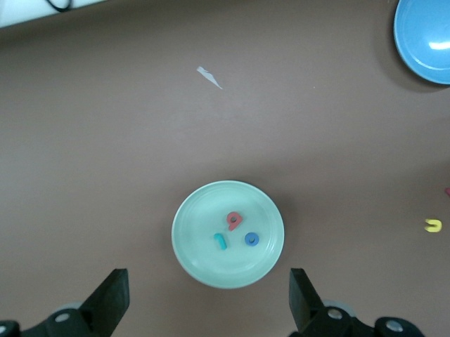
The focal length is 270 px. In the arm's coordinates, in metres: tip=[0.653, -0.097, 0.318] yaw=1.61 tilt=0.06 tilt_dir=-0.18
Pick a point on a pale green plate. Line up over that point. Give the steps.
Pale green plate: pixel (189, 218)
Going straight down, the gripper lands at: (223, 181)
Error right in the image ≈ -0.064 m
Error up in the image ≈ -0.070 m
Image right, in the arm's axes = (cos(yaw), sin(yaw)) = (cos(1.61), sin(1.61)) = (-0.039, 0.999)
Image up, in the arm's axes = (-sin(yaw), cos(yaw)) = (-0.999, -0.039)
Move = error right × image right + error up × image up = -0.064 × (-0.039, 0.999) + (-0.070) × (-0.999, -0.039) = (0.072, -0.061) m
New position = tip + move = (0.653, -0.097) + (0.072, -0.061) = (0.725, -0.158) m
Length of the move = √(0.072² + (-0.061)²) = 0.094 m
Lined up already (within 0.02 m)? 0.094 ≥ 0.02, so no
